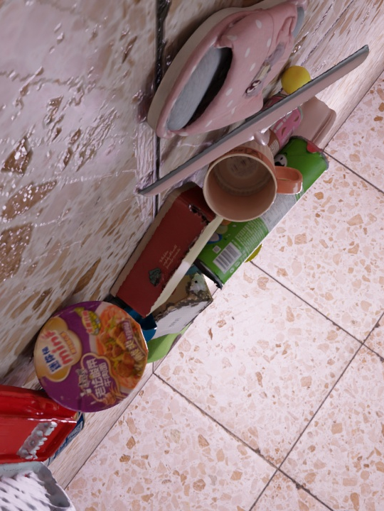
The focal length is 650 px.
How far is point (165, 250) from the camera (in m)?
0.784
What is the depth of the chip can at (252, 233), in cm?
90.6
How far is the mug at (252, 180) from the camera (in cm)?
78.7
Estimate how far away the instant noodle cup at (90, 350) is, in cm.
69.2
